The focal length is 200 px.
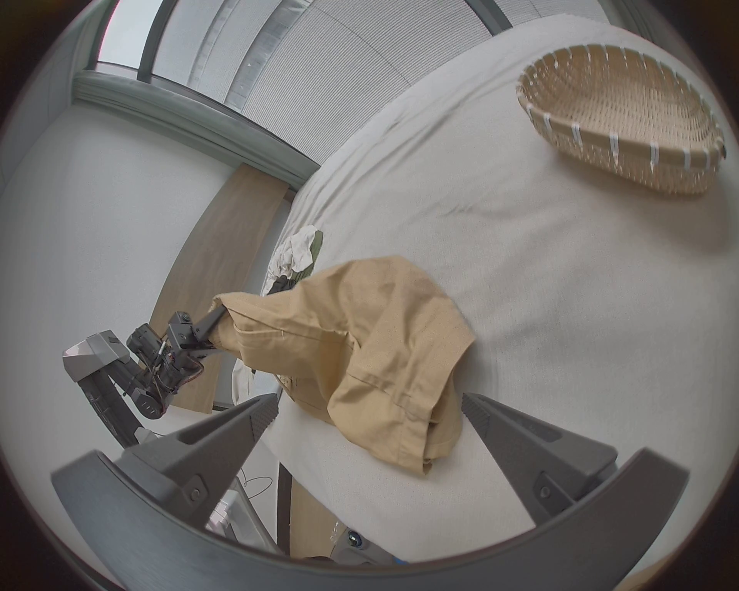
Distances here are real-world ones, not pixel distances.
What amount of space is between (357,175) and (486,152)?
41.6 centimetres

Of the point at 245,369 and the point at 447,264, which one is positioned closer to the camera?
the point at 447,264

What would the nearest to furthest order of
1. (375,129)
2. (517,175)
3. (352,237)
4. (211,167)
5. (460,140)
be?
(517,175) < (460,140) < (352,237) < (375,129) < (211,167)

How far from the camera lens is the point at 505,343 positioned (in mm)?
154

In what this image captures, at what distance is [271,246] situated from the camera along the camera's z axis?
3.779 ft

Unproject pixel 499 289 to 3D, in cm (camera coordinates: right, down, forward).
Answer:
(12.7, -0.7, 17.3)

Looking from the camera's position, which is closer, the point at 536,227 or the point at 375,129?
the point at 536,227

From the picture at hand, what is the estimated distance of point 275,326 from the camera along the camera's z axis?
22.1 cm

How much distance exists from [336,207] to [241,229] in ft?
2.551

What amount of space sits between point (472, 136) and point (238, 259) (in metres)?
1.138

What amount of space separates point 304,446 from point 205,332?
266 mm

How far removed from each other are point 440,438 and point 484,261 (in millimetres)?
176

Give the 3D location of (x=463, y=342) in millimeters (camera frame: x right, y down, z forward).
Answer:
(73, 36, 145)

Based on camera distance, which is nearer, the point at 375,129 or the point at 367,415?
the point at 367,415

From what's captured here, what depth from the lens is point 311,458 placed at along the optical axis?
11.21 inches

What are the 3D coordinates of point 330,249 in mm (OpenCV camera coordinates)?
(-100, -124, 507)

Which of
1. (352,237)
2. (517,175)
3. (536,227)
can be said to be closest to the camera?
(536,227)

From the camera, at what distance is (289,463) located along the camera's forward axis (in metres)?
0.328

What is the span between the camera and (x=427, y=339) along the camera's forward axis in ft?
0.515

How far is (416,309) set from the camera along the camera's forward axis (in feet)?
0.611

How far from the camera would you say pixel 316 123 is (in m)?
0.949

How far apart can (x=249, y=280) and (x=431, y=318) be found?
1.108m

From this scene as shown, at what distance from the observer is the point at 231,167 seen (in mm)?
1072
